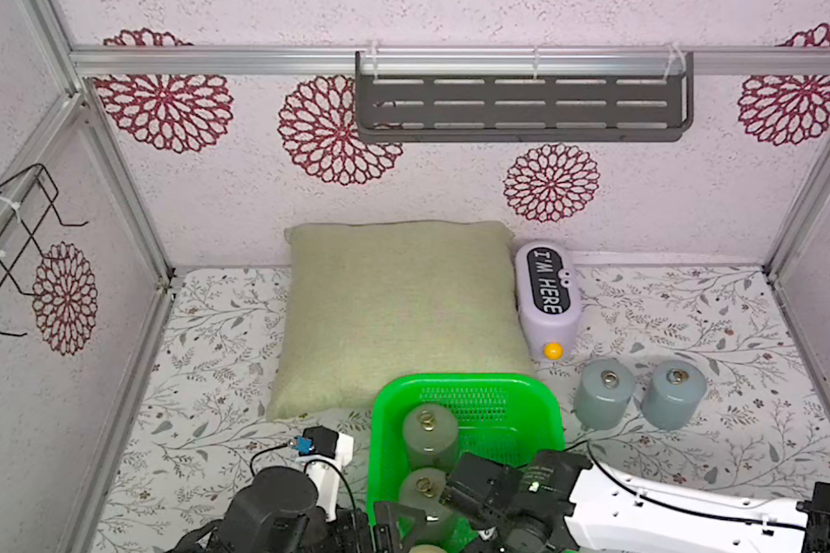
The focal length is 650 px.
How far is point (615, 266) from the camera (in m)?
1.26
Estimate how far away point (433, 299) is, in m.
1.01
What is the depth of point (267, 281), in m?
1.23
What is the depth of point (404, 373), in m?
0.96
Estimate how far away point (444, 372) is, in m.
0.98
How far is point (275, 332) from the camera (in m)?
1.15
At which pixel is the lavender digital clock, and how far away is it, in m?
(548, 279), 1.081 m
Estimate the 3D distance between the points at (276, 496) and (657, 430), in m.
0.68
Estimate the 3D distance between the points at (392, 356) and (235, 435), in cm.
28.5
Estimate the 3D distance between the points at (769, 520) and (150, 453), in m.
0.86
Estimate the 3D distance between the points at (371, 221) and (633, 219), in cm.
49.1
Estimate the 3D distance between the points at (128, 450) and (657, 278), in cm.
97.0
